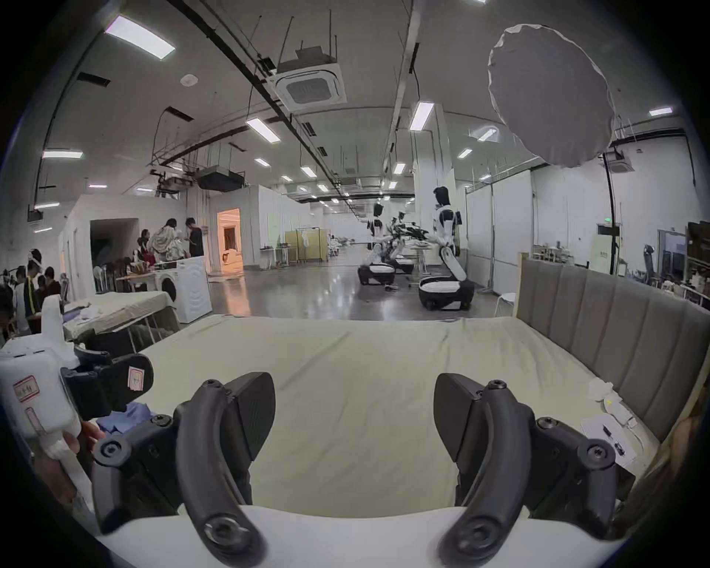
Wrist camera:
> How much deeper does pixel (221, 227) sit in the image than pixel (242, 294) (m)? Digits only.
2.80
> Seen from the camera, which is farther off, pixel (264, 216) or pixel (368, 311)?
pixel (264, 216)
> Find the depth of pixel (208, 350). I need it in m. Digits only.
0.79
